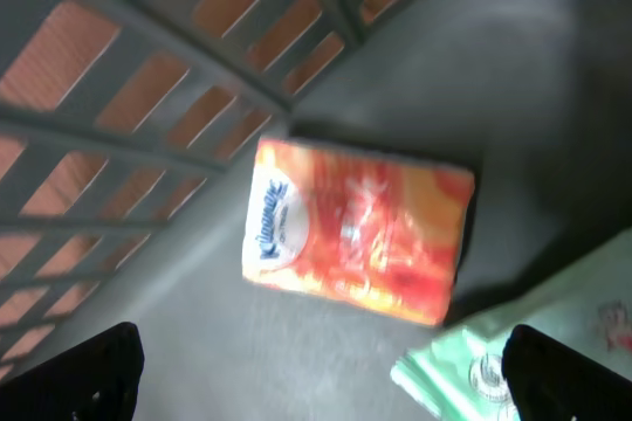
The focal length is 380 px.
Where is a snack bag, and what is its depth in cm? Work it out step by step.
Position in the image: (357, 216)
Edge pixels: (248, 204), (457, 249)
Span in pixels = sqrt((457 - 248)**2 + (249 - 204)**2) = 214 px
Actual span ~ 7.2 cm
Distance from the camera = focal length * actual span / span in pixels = 380 * 7.2 / 214 = 12.8 cm
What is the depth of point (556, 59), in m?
0.13
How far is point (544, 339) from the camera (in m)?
0.08
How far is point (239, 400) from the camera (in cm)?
17.1
